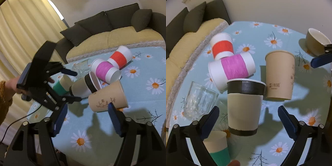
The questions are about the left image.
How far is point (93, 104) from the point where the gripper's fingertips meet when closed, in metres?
0.059

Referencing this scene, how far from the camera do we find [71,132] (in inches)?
7.91

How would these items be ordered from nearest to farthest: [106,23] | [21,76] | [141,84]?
[21,76]
[141,84]
[106,23]

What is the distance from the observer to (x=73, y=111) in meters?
0.256

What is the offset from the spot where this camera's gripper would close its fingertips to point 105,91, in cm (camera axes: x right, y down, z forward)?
(4.2, -2.0, 4.4)

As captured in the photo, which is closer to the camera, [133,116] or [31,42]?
[133,116]

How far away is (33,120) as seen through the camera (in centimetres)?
33.6

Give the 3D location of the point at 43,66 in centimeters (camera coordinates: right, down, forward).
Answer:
(-6.8, -2.8, 11.8)

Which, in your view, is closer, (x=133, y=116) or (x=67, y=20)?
(x=133, y=116)

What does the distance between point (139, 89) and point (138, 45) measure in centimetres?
57.0

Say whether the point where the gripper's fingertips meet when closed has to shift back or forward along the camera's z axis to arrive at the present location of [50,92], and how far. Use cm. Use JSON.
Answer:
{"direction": "forward", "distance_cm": 3.6}

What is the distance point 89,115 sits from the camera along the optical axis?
217mm

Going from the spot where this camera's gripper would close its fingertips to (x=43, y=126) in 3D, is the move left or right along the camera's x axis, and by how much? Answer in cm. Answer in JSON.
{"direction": "left", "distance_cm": 4.8}

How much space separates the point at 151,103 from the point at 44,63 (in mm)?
252

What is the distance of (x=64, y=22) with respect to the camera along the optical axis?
130.4cm

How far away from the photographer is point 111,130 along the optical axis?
154mm

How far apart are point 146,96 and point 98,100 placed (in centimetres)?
13.7

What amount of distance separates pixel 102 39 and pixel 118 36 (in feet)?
0.611

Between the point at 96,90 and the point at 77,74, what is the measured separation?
0.089 meters

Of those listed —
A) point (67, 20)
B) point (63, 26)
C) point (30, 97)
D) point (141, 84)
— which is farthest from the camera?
point (63, 26)

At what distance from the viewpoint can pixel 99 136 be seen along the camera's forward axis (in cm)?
15.7

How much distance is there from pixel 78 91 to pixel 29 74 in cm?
15.3

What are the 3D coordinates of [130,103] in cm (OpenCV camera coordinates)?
(12.4, 5.4, 17.4)

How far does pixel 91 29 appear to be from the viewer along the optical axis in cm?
98.7

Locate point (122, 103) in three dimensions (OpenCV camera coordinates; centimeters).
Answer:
(8.3, 4.2, 14.6)

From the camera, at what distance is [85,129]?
18.9cm

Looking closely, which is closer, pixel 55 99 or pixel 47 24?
pixel 55 99
